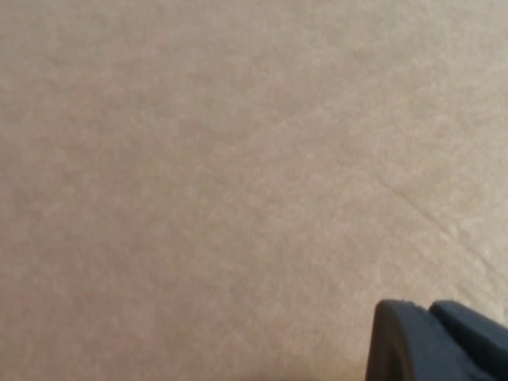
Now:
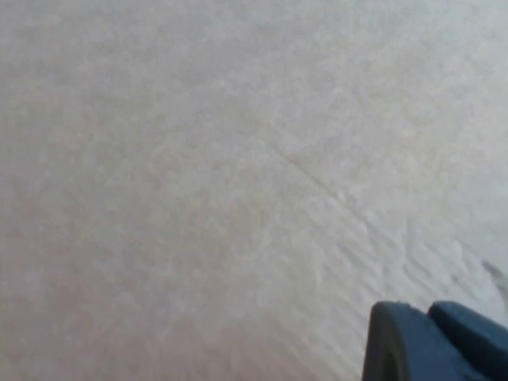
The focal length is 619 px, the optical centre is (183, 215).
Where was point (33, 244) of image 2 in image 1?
[141, 279]
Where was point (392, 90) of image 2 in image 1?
[498, 117]
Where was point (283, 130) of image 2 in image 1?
[386, 160]
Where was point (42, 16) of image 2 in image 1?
[139, 48]
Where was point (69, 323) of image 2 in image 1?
[181, 361]
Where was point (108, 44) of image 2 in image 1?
[204, 74]
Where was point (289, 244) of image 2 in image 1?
[401, 282]
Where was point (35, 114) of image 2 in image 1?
[137, 147]
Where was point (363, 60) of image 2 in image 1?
[465, 86]
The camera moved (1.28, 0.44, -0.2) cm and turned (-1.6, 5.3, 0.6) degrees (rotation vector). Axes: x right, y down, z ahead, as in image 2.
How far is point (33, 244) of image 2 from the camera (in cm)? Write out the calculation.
In image 1: (141, 279)
Lens distortion: small
With the camera's turn undone = (141, 279) rotated by (1.6, -5.3, -0.6) degrees = (84, 263)
Shift in x = 84 - 33 = 51 px
Pixels from centre = 84 - 183 = -99 px
Depth = (focal length * move right - pixels from centre * move ahead) / shift = (619 * 1.28 - (-99) * (-0.2)) / 51 = (792.32 - 19.8) / 51 = 772.52 / 51 = 15.1 cm
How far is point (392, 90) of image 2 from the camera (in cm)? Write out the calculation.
In image 1: (498, 117)
Lens distortion: small
With the camera's turn undone = (498, 117) rotated by (1.6, -5.3, -0.6) degrees = (429, 101)
Shift in x = 429 - 392 = 37 px
Pixels from centre = 429 - 183 = 246 px
Depth = (focal length * move right - pixels from centre * move ahead) / shift = (619 * 1.28 - 246 * (-0.2)) / 37 = (792.32 - (-49.2)) / 37 = 841.52 / 37 = 22.7 cm
